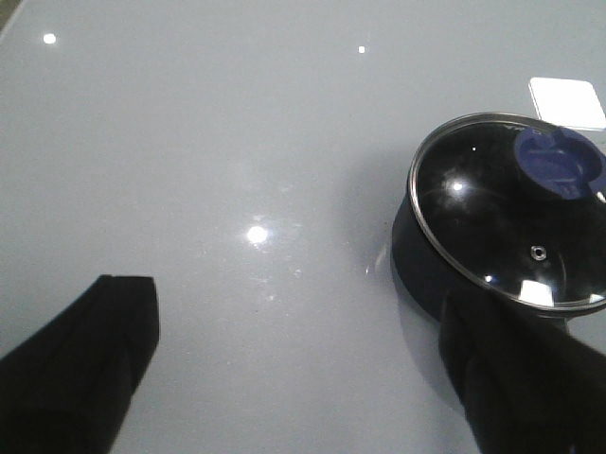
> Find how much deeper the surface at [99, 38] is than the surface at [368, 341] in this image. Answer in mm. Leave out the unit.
175
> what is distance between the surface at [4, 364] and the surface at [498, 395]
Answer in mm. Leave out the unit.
80
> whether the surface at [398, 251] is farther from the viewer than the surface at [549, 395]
yes
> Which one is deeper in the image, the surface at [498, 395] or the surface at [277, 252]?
surface at [277, 252]
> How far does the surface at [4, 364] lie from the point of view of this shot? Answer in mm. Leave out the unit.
74
